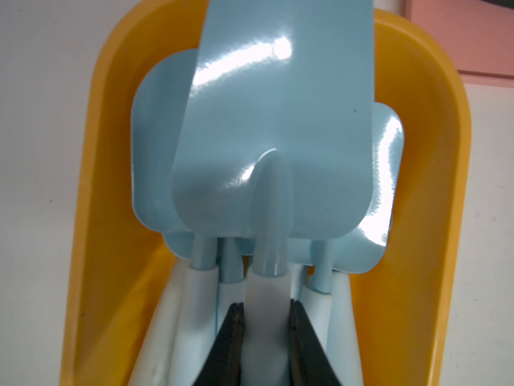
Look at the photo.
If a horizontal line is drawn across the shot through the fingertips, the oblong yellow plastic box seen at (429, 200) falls above it.
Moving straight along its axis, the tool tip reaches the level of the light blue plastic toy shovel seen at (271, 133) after 1 inch.
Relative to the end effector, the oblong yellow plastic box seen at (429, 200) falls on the right.
